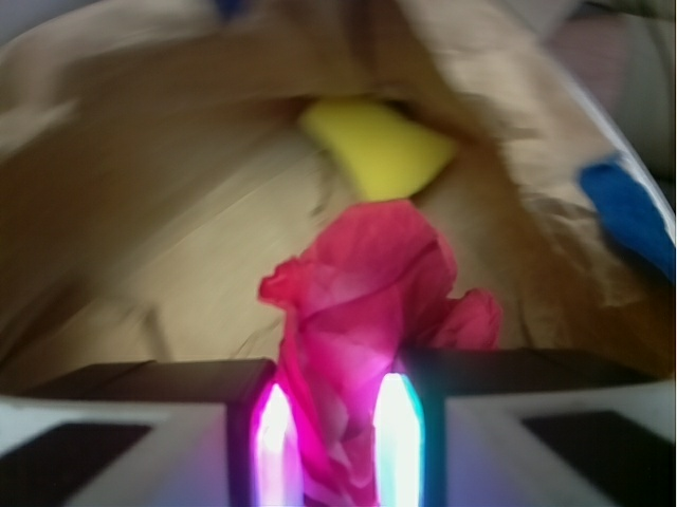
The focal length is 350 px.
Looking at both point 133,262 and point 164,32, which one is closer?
point 164,32

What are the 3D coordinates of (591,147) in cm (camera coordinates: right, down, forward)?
(5.6, -2.3, 6.9)

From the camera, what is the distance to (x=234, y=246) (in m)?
0.167

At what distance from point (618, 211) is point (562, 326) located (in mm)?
108

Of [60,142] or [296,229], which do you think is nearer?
[60,142]

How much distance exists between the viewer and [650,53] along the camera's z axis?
297 mm

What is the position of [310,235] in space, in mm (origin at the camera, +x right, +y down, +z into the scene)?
(-5, -11, 167)

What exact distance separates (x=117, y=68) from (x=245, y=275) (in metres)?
0.097

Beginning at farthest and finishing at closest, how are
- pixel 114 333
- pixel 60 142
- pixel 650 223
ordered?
pixel 114 333
pixel 60 142
pixel 650 223

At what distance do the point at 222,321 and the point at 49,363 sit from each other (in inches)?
3.47

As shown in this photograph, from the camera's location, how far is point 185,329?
6.42 inches

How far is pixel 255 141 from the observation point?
168 mm

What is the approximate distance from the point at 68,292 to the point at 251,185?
0.102m

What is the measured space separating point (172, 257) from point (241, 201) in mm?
43

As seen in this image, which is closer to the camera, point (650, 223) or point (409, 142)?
point (650, 223)

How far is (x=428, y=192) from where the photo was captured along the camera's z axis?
0.171 m

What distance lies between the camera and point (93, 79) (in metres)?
0.096

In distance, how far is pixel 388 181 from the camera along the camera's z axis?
5.81 inches

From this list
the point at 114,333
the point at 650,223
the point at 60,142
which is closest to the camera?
the point at 650,223

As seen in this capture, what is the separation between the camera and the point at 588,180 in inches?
2.74

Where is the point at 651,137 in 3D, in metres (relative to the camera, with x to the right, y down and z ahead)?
(0.344, -0.126, 0.326)

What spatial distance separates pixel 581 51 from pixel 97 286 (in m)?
0.471

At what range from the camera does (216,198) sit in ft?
0.554
